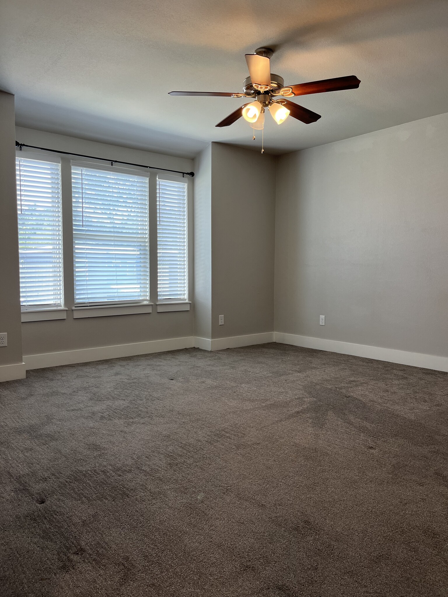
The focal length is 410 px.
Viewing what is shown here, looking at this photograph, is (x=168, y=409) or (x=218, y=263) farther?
(x=218, y=263)

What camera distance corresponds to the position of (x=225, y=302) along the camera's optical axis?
5395mm

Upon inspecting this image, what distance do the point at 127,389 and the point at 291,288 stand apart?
2.95m

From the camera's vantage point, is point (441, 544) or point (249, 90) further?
point (249, 90)

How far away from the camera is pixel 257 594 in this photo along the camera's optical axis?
4.22 feet

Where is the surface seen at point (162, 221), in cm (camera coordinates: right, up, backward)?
(-78, 97, -527)

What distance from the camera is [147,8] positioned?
8.09 feet

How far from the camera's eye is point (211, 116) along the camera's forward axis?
4.22 m

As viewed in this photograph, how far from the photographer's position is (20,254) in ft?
13.8

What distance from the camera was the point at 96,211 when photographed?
4.72 m

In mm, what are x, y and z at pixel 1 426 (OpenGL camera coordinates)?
(-1457, -841, -2715)

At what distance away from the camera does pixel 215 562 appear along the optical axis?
1433mm

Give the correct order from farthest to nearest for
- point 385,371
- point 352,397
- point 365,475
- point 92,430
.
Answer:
point 385,371 → point 352,397 → point 92,430 → point 365,475

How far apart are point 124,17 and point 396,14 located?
5.42 ft

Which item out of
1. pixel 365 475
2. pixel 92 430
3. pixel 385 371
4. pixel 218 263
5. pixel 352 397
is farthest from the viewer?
pixel 218 263

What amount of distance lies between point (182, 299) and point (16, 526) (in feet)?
13.2

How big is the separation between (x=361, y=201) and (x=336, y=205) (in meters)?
0.35

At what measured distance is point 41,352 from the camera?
172 inches

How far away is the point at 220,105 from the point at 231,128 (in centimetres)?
69

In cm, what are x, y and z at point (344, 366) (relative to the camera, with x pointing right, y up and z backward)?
(128, -72, -439)

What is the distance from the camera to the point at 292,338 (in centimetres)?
574

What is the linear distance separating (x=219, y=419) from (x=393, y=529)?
4.60 ft

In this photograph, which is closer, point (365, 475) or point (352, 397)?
point (365, 475)
